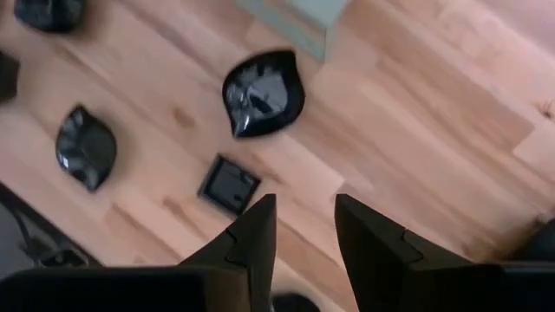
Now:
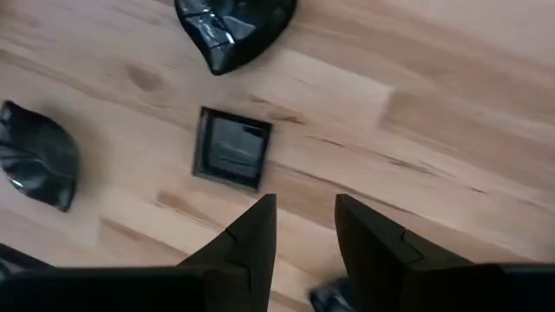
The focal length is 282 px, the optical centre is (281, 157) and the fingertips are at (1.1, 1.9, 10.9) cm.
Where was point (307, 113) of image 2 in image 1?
[287, 179]
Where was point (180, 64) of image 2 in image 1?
[211, 119]
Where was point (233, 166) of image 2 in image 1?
[227, 198]
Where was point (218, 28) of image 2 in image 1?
[246, 108]
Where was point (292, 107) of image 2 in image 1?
[279, 172]
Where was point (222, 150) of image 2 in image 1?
[222, 184]
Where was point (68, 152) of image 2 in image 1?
[107, 149]
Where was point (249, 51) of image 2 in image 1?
[262, 130]
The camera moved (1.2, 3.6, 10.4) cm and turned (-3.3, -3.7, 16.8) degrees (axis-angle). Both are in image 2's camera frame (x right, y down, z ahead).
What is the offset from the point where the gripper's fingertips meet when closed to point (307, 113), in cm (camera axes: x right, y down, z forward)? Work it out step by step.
In image 1: (287, 179)
Lens distortion: small
With the camera's turn undone = (287, 179) rotated by (3.3, 3.7, -16.8) degrees = (309, 158)
Shift in y = 158 - 113 = 45 px
Pixels from centre = 158 - 157 = 1 px
Depth = (focal length * move down - pixels from centre * move ahead) / shift = (282 * 3.6 - 1 * 10.4) / 45 = (1015.2 - 10.4) / 45 = 1004.8 / 45 = 22.3 cm
Right of the camera = (x - centre x) * depth / focal length = (307 - 281) * 22.3 / 282 = 2.1 cm
Down from the camera = (y - centre y) * depth / focal length = (113 - 157) * 22.3 / 282 = -3.5 cm
Offset = (right, down, depth) - fingertips = (2.1, -3.5, 22.3) - (1.1, 1.9, 10.9) = (1.0, -5.4, 11.4) cm
If I closed now, would that point be between the fingertips? no
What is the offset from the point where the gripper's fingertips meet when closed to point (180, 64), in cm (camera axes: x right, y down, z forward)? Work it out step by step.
In image 1: (211, 119)
Lens distortion: small
With the camera's turn undone = (211, 119) rotated by (3.3, 3.7, -16.8) degrees = (219, 122)
Shift in y = 122 - 64 = 58 px
Pixels from centre = 122 - 157 = -35 px
Depth = (focal length * move down - pixels from centre * move ahead) / shift = (282 * 3.6 - (-35) * 10.4) / 58 = (1015.2 - (-364)) / 58 = 1379.2 / 58 = 23.8 cm
Right of the camera = (x - centre x) * depth / focal length = (180 - 281) * 23.8 / 282 = -8.5 cm
Down from the camera = (y - centre y) * depth / focal length = (64 - 157) * 23.8 / 282 = -7.8 cm
Offset = (right, down, depth) - fingertips = (-8.5, -7.8, 23.8) - (1.1, 1.9, 10.9) = (-9.6, -9.7, 12.9) cm
If I closed now, would that point be between the fingertips? no
